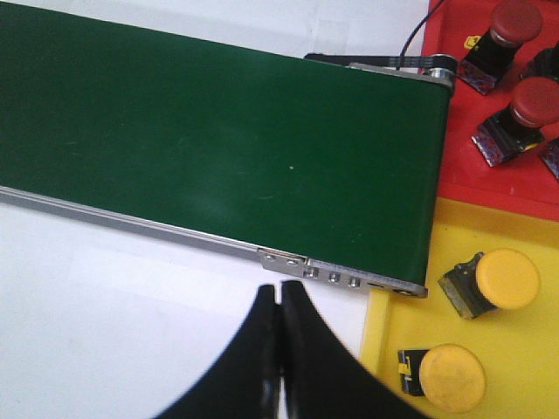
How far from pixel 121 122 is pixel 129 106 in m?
0.014

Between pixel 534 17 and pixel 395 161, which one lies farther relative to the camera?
pixel 534 17

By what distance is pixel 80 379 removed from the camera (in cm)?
33.2

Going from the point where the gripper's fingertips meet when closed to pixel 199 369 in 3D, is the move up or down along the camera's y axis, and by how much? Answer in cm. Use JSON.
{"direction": "down", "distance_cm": 9.8}

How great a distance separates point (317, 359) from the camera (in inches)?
3.02

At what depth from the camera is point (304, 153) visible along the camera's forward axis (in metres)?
0.307

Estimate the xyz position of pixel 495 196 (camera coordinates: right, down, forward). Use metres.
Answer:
(0.167, -0.002, 0.331)

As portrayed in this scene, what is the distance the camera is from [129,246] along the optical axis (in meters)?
0.363

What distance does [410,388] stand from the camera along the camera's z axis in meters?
0.289

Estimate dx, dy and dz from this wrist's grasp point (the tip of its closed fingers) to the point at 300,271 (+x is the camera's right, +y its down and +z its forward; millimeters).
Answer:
(15, 20, 193)

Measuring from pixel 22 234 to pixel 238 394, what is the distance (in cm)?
36.8

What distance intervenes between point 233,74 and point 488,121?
0.205 m

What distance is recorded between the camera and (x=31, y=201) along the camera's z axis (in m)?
0.313

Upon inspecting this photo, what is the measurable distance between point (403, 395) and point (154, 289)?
0.208 metres

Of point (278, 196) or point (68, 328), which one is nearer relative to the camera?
point (278, 196)

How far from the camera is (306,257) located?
284 millimetres

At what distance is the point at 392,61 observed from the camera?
0.335m

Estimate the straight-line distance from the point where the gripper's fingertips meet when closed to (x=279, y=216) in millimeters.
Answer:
178

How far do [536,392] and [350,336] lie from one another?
0.138m

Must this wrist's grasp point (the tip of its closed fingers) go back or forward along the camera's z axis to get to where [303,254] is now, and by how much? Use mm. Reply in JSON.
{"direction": "forward", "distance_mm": 168}

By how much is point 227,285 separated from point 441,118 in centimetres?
20.8

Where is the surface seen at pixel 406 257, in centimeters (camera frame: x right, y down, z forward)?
(8.5, 3.8, 28.2)

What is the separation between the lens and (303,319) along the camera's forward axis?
9.1 cm

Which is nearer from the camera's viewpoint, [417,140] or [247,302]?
[417,140]

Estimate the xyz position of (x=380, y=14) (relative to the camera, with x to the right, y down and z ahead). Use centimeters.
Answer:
(10.2, -18.2, 42.5)
